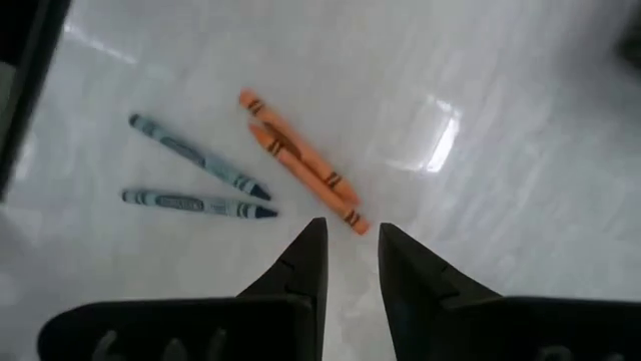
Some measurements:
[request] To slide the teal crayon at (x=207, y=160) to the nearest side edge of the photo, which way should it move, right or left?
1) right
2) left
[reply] 2
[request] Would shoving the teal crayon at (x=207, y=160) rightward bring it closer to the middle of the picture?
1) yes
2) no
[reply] 1
